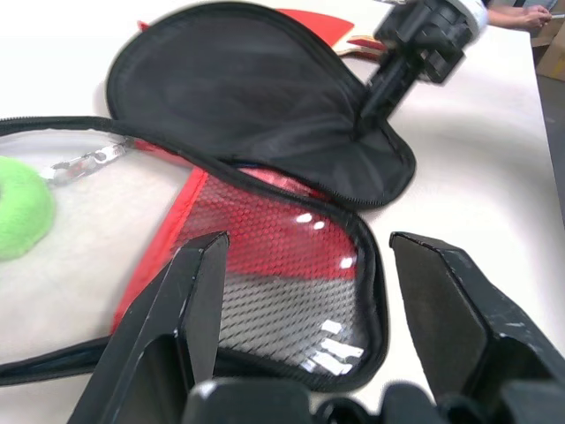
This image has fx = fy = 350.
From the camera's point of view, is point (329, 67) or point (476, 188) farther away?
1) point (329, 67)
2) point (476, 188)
1

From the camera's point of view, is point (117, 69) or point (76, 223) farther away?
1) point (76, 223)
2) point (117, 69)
2

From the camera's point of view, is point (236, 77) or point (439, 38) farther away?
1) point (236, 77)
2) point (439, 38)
1

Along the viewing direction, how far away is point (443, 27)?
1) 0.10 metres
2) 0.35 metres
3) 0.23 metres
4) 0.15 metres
3

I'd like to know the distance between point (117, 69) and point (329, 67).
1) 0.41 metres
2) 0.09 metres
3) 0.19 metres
3

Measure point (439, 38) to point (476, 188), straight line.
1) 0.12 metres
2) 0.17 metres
1

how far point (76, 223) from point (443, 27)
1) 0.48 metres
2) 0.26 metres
2

